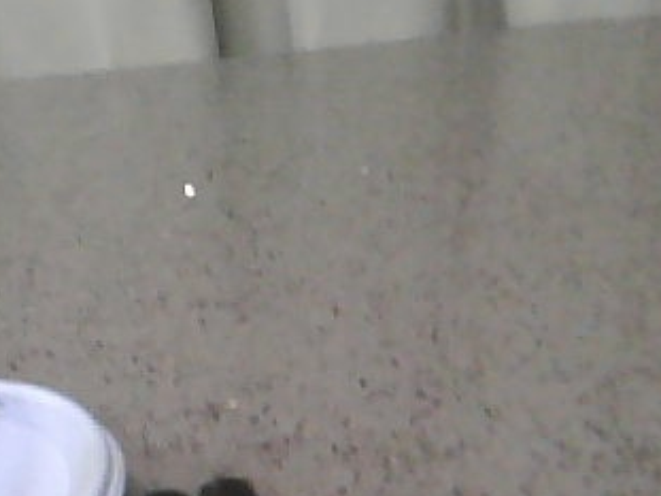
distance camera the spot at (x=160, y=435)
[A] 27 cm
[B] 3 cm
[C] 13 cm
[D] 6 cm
A
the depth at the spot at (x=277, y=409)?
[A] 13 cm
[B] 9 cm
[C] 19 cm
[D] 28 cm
D
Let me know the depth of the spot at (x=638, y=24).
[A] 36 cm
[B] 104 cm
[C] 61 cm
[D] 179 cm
C
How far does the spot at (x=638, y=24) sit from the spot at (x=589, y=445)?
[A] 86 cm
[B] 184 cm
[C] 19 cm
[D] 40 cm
D
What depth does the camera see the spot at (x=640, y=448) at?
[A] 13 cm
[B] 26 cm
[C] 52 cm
B
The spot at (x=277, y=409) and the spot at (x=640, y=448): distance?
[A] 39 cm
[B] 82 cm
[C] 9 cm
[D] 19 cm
C
